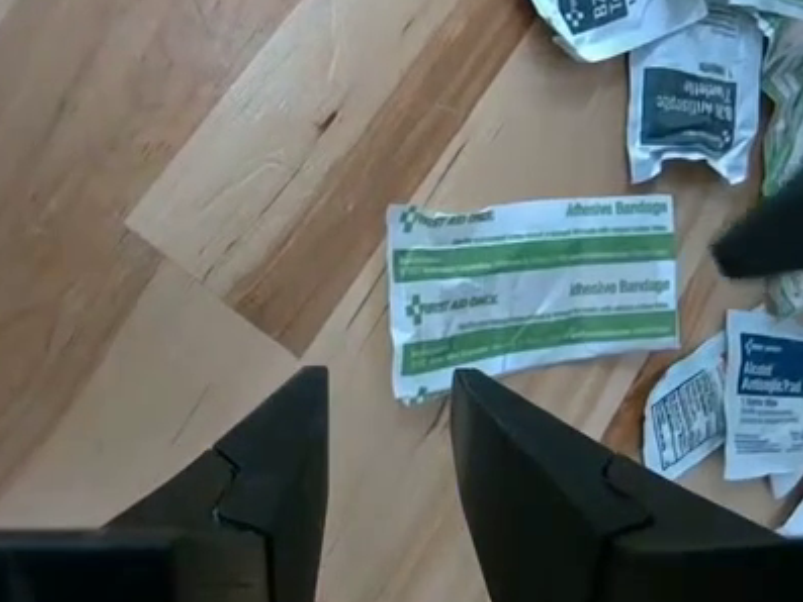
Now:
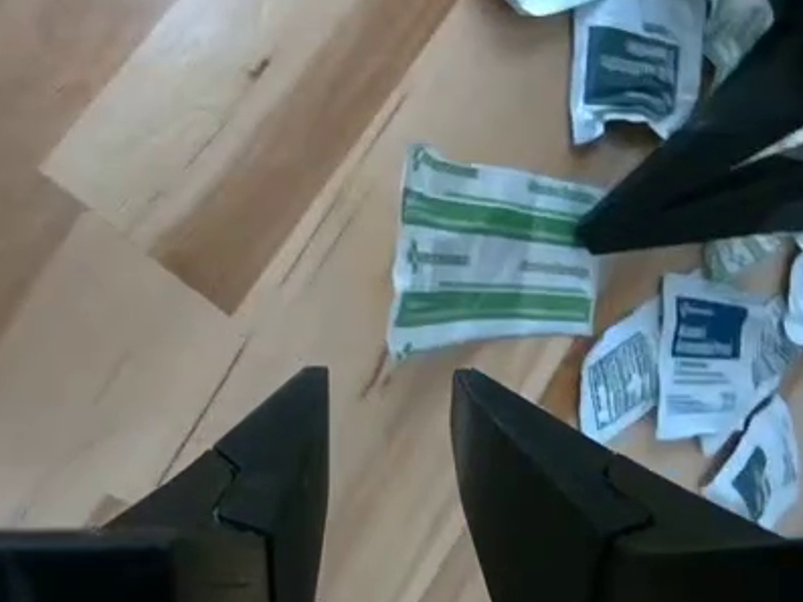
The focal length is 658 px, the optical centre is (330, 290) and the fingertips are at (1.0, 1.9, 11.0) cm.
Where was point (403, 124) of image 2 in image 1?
[462, 170]
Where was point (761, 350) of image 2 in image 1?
out of view
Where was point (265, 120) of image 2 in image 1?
[332, 169]
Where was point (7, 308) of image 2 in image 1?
[94, 352]
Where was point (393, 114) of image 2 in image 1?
[453, 160]
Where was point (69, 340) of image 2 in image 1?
[150, 382]
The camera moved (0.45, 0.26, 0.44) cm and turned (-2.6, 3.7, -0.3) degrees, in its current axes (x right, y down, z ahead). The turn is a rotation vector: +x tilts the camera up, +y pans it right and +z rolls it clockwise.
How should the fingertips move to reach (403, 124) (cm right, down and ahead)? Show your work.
Match in image 1: (462, 170)
Lens distortion: small
Corrected for the turn = (462, 170) rotated by (2.6, -3.7, 0.3) degrees = (420, 141)
Parallax in x = 420 - 403 = 17 px
Pixels from centre = 420 - 330 = 90 px
Depth = (focal length * move right - pixels from centre * move ahead) / parallax = (658 * 0.45 - 90 * 0.44) / 17 = (296.1 - 39.6) / 17 = 256.5 / 17 = 15.1 cm
Right of the camera = (x - centre x) * depth / focal length = (403 - 330) * 15.1 / 658 = 1.7 cm
Down from the camera = (y - centre y) * depth / focal length = (124 - 290) * 15.1 / 658 = -3.8 cm
Offset = (right, down, depth) - fingertips = (1.7, -3.8, 15.1) - (1.0, 1.9, 11.0) = (0.7, -5.7, 4.1) cm
Between the fingers? no
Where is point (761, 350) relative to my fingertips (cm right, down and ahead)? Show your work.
Match in image 1: out of view, so can't triangulate
Estimated depth: about 23.3 cm
Right of the camera: about 15.5 cm
Down from the camera: about 2.2 cm
Offset = (right, down, depth) - fingertips = (15.5, 2.2, 23.3) - (1.0, 1.9, 11.0) = (14.5, 0.3, 12.3) cm
Between the fingers? no
